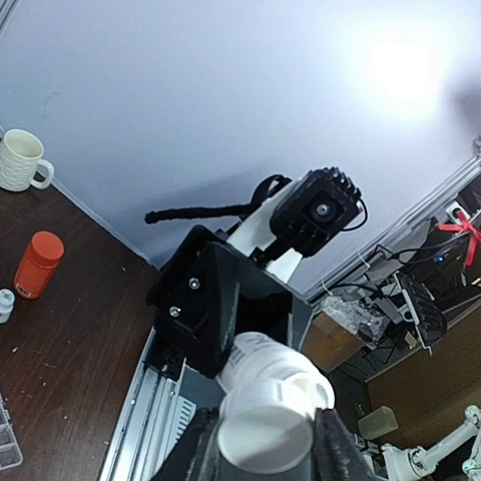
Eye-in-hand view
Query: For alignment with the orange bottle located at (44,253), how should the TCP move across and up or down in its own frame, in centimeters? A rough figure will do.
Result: The gripper should go 30 centimeters left and 8 centimeters down.
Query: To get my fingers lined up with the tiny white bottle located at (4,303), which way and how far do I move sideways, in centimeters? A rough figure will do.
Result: I'd say 35 centimeters left.
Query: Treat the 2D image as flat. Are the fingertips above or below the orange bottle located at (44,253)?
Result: The fingertips appear below the orange bottle located at (44,253) in the 2D image.
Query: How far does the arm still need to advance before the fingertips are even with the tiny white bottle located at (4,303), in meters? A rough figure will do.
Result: Around 0.23 meters to go.
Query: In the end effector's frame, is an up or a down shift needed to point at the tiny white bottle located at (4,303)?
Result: Go down.
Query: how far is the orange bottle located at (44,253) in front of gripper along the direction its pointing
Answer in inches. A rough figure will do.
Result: 12 inches more.
